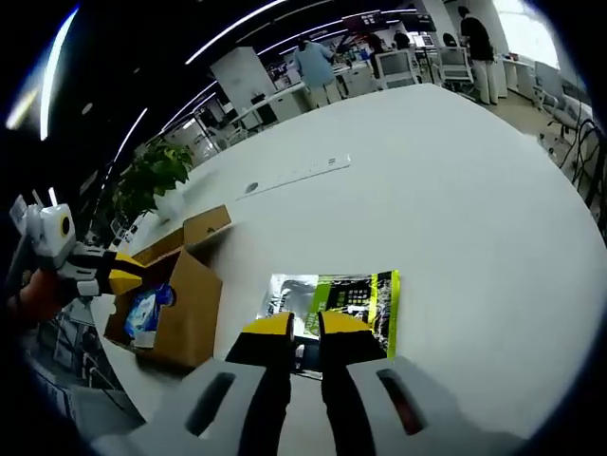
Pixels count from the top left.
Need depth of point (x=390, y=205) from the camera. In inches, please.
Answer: 10.2 in, roughly.
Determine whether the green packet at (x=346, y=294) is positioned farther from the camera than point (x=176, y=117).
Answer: no
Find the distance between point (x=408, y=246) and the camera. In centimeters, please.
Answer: It's 20.6 cm away.
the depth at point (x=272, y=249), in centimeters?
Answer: Estimated at 30.0 cm.
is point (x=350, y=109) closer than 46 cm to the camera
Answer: no
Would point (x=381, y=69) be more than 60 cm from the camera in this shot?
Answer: yes
